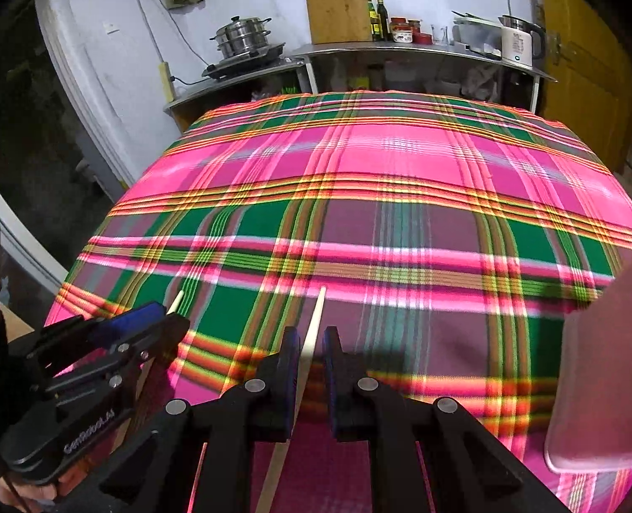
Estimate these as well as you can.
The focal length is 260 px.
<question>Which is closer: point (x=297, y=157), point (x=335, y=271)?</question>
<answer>point (x=335, y=271)</answer>
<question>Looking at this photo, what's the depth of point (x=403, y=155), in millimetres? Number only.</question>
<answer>208</answer>
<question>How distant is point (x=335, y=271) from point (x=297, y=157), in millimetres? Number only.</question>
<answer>138</answer>
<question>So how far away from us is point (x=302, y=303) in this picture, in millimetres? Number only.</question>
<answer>144</answer>
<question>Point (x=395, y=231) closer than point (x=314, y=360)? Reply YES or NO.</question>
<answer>NO</answer>
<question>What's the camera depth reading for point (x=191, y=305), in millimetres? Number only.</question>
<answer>158</answer>
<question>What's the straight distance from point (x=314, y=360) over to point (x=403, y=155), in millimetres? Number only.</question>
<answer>184</answer>
